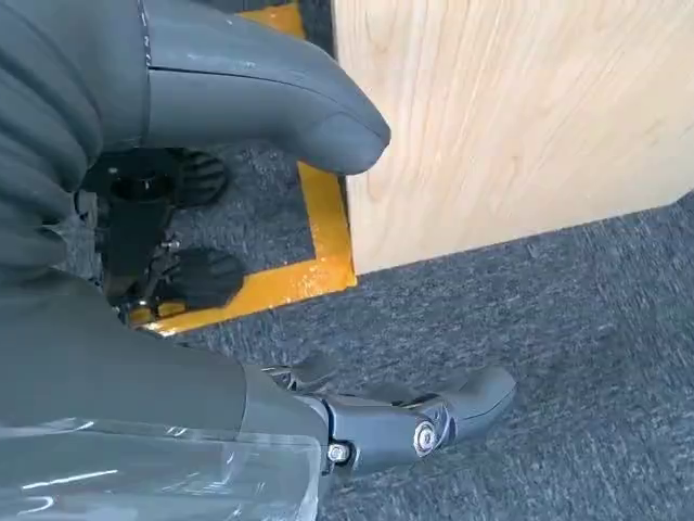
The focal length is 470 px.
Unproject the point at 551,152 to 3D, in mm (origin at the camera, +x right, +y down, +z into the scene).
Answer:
(227, -119, 500)

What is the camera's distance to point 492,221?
0.666 meters

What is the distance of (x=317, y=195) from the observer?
2.659 ft

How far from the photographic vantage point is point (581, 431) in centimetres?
67.2

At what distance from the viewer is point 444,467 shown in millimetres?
671

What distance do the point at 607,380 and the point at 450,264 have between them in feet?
0.997

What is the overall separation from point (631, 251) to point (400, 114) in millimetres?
581

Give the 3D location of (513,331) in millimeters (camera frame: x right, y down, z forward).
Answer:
(265, 113, 723)

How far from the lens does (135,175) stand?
15.83 inches

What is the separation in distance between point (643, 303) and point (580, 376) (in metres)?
0.166

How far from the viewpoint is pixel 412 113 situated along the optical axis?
38.7 cm

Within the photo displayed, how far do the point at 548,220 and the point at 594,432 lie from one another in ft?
1.084

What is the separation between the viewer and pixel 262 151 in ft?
2.753

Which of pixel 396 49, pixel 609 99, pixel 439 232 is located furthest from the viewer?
pixel 439 232

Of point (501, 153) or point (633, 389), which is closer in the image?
point (501, 153)

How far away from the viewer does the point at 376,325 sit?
0.739m

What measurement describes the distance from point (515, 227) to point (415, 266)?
6.68 inches

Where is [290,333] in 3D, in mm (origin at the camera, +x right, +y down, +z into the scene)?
(-86, 115, 744)

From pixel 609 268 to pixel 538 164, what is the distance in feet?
1.108

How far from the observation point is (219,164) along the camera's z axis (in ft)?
2.690

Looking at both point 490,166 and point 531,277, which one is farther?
point 531,277

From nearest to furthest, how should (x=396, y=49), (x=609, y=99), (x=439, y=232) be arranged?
1. (x=396, y=49)
2. (x=609, y=99)
3. (x=439, y=232)
